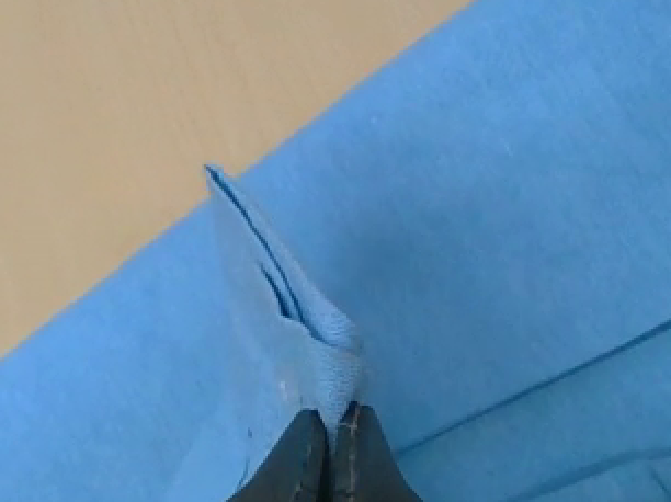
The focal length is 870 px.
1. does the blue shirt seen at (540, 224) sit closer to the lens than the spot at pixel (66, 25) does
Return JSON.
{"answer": true}
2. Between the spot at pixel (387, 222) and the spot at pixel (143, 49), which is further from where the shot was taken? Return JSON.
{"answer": "spot at pixel (143, 49)"}
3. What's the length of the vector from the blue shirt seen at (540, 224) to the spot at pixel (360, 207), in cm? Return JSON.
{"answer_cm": 5.0}
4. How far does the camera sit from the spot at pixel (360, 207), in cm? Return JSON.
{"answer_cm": 24.4}
